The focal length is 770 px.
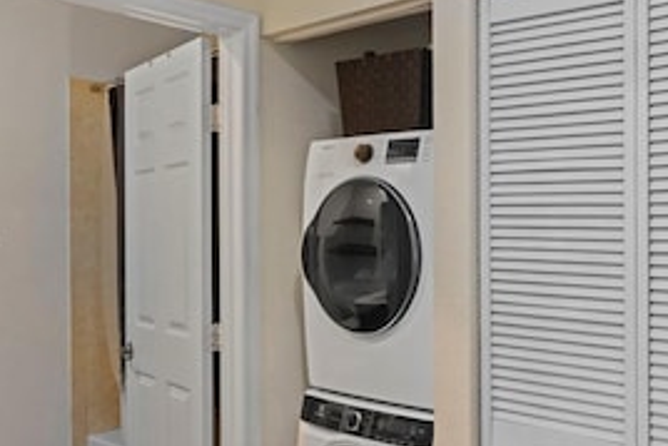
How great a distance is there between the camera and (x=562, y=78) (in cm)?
193

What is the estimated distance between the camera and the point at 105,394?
4051 millimetres

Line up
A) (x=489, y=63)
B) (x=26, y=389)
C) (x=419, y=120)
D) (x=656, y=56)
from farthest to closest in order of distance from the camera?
(x=26, y=389), (x=419, y=120), (x=489, y=63), (x=656, y=56)

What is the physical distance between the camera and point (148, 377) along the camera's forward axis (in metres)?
3.16

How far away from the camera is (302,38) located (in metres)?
2.77

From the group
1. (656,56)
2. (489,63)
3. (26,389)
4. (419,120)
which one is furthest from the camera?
(26,389)

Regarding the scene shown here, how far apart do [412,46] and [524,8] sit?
3.21ft

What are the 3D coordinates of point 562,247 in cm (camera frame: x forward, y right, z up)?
(192, 59, -6)

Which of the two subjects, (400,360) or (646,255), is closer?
(646,255)

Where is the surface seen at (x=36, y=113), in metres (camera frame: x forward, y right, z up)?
(3.95, -1.35, 0.51)

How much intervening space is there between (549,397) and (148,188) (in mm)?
1834

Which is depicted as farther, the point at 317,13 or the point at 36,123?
the point at 36,123

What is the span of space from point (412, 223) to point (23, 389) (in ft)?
7.89

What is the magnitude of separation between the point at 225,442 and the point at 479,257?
1.19 metres

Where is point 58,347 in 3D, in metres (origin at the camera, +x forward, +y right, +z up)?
(4.03, -1.29, -0.61)

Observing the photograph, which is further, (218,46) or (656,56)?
(218,46)

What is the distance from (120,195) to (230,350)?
1.32m

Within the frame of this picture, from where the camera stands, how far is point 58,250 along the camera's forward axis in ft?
13.2

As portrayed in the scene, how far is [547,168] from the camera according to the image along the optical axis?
1.96 metres

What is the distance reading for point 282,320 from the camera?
111 inches

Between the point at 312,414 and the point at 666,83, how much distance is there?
1.63m

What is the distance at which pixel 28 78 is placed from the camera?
3.93 m

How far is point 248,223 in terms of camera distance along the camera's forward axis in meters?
2.72
